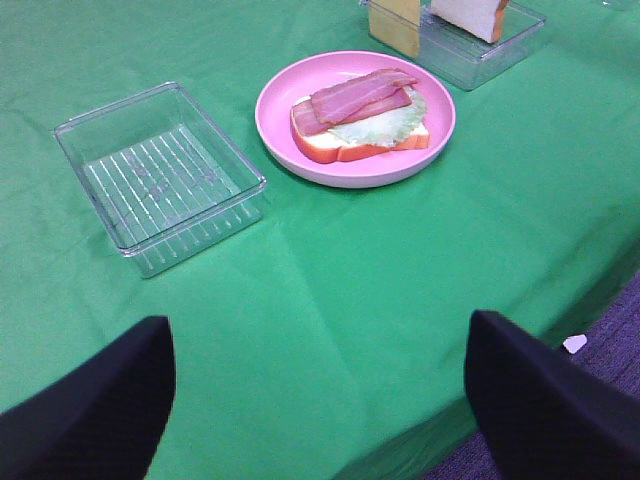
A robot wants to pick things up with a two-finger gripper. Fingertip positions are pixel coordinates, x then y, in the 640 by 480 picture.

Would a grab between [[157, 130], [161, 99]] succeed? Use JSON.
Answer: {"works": true}

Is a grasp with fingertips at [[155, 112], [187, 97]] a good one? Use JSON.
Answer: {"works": false, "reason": "finger_hits_object"}

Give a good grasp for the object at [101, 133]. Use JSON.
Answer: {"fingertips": [[203, 159], [237, 141]]}

